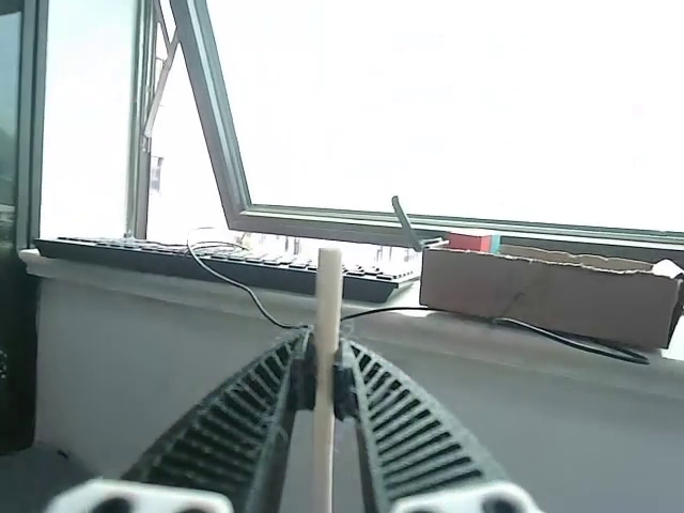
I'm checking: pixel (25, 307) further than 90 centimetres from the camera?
No
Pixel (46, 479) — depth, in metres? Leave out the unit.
0.599
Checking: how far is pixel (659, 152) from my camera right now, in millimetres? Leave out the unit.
648
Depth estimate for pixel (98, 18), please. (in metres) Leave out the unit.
0.738
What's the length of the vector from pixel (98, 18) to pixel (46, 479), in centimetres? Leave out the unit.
65.7
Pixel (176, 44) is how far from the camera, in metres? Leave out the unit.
0.853
